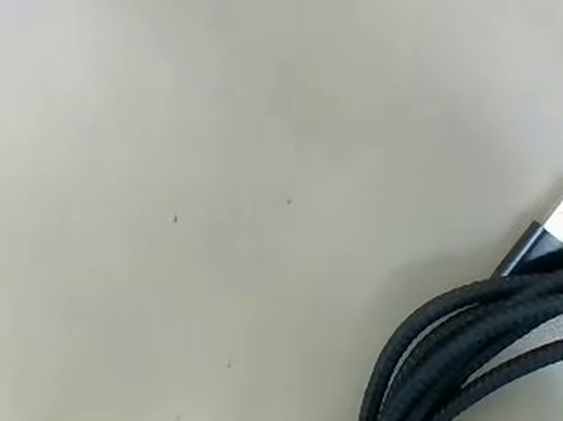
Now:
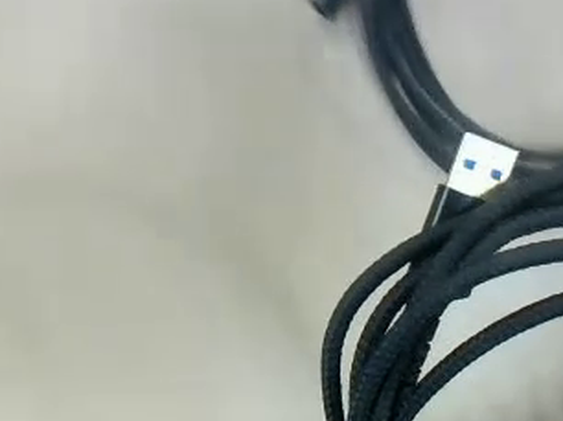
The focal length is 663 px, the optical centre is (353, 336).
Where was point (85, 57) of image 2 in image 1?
out of view
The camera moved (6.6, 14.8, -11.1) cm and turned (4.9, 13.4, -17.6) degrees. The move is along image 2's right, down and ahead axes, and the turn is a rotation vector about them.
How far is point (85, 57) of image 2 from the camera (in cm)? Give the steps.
In image 1: out of view, so can't triangulate
Depth by eye ~ 25.8 cm
